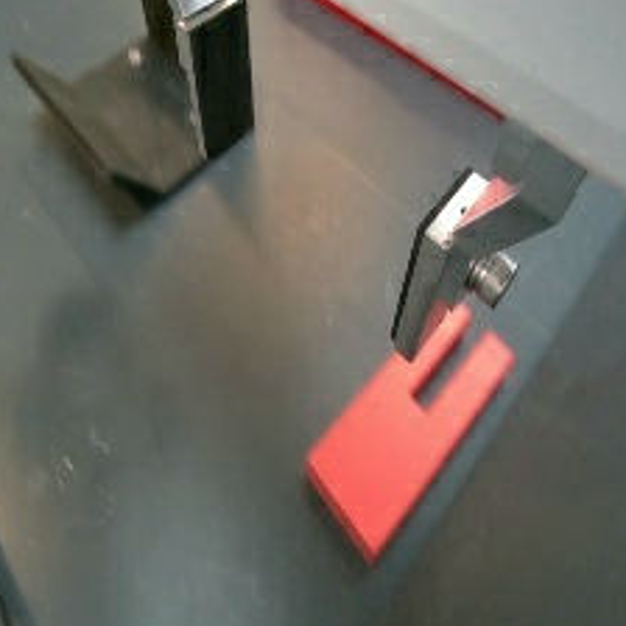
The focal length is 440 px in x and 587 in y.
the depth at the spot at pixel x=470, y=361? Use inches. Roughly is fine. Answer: 8 in, roughly.
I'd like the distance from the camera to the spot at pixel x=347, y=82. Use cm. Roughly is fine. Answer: Looks like 33 cm.
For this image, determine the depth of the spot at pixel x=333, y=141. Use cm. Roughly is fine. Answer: I'd say 30 cm.
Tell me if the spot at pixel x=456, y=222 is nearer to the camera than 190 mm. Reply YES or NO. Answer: YES
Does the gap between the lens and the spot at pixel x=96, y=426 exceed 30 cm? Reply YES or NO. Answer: NO
